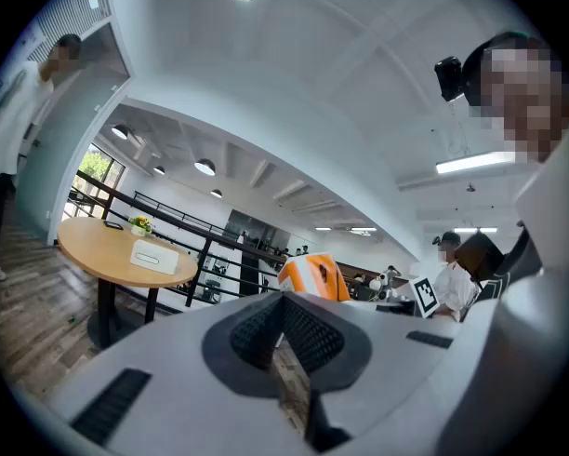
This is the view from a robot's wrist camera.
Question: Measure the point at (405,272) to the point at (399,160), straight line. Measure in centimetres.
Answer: Approx. 403 centimetres.

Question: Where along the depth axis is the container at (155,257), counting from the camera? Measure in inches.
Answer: Approx. 21 inches.

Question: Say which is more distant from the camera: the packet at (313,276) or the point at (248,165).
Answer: The point at (248,165).

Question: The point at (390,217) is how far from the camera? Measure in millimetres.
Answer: Approx. 2443 millimetres.

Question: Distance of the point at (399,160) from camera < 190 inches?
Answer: Yes.

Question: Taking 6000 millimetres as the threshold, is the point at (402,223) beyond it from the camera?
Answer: No.

